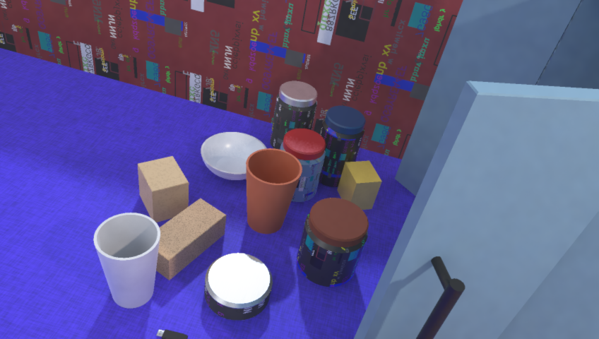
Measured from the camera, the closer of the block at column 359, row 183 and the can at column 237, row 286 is the can.
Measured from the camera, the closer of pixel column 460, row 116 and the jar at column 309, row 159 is pixel column 460, row 116.
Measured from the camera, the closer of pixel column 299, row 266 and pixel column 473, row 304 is pixel column 473, row 304.
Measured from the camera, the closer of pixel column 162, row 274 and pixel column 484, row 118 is pixel column 484, row 118.
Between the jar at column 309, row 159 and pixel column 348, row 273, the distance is 179 millimetres.
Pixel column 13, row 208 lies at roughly 671 millimetres from the camera.
